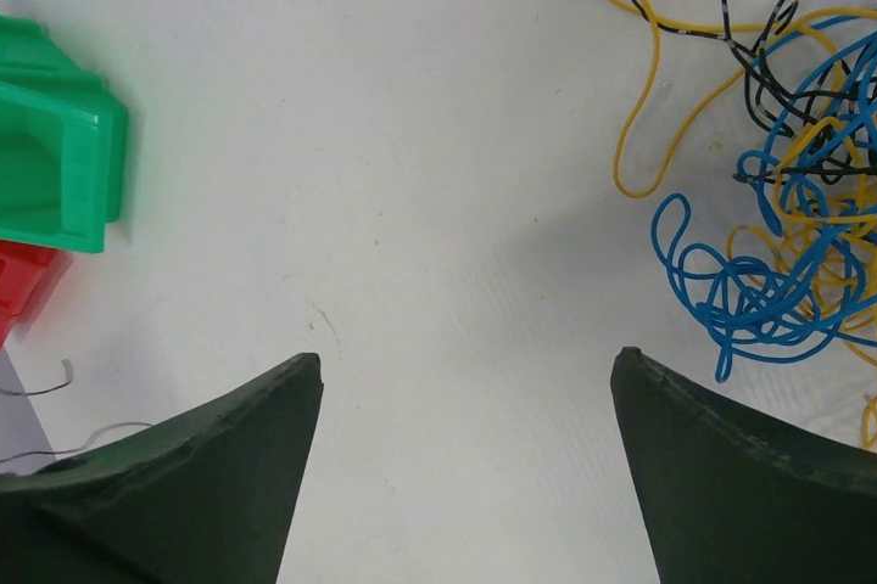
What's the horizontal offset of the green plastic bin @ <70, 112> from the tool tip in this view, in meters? left: 0.268
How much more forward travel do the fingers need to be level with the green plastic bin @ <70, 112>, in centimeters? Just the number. 23.6
